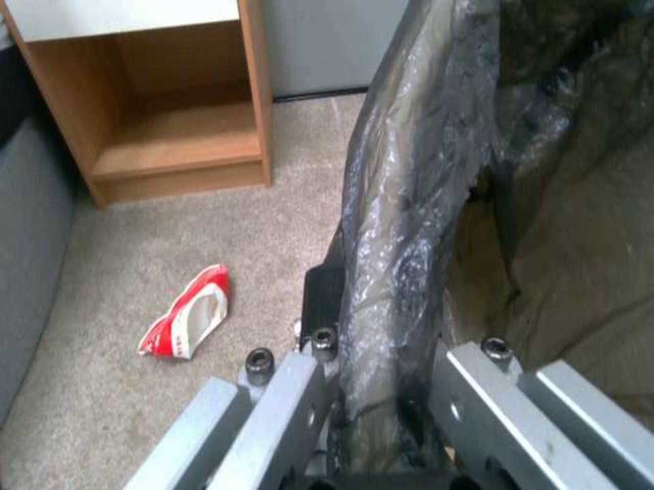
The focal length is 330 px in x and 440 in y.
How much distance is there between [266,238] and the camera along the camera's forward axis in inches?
27.07

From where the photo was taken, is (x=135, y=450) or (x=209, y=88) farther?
(x=209, y=88)

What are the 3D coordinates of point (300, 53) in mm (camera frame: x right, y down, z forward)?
(-72, -420, 958)

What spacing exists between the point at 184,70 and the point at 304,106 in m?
0.35

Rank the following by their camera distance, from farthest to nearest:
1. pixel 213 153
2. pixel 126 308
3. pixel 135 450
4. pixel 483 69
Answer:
pixel 213 153
pixel 126 308
pixel 135 450
pixel 483 69

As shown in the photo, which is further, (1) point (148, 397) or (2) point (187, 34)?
(2) point (187, 34)

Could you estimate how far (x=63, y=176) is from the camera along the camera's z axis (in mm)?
706

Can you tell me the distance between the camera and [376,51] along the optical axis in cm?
98.1

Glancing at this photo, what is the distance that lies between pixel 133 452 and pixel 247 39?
541 mm

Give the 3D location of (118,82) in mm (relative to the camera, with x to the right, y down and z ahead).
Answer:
(-543, -326, 871)

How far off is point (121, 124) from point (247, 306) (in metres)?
0.56

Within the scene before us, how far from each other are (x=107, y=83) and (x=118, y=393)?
59.7 cm

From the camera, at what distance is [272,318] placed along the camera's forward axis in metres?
0.57

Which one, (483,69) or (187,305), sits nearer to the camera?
(483,69)

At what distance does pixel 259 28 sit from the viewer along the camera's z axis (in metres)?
0.76

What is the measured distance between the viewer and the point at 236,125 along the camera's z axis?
2.762 feet

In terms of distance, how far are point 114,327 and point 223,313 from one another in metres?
0.20

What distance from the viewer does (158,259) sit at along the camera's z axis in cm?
67.9

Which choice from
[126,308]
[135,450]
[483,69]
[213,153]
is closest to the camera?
[483,69]

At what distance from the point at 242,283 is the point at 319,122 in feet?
1.53

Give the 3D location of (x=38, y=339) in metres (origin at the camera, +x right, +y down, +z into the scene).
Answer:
(-0.494, 0.119, 0.572)

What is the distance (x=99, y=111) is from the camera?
777mm

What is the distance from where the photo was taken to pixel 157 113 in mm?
882
